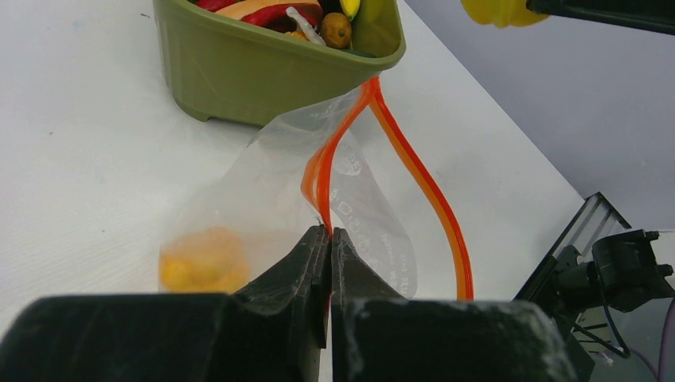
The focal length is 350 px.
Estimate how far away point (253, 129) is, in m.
0.464
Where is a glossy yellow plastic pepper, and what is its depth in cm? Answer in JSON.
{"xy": [509, 17], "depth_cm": 17.5}
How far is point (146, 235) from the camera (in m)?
0.348
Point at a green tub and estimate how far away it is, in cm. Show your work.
Position in the image: (247, 73)
Edge pixels: (162, 62), (396, 62)
Apparent span = 396 - 162 = 234 px
Physical span: about 25.8 cm
Depth = focal length * physical span / apparent span = 350 * 25.8 / 234 = 38.6 cm
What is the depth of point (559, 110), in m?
0.704
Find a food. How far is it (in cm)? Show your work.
Position in the image: (336, 27)
Edge pixels: (321, 29), (351, 32)
Apparent span = sqrt((351 - 321)^2 + (32 - 29)^2) = 30 px
Physical span: about 4.6 cm
Depth = focal length * physical span / apparent span = 350 * 4.6 / 30 = 53.7 cm
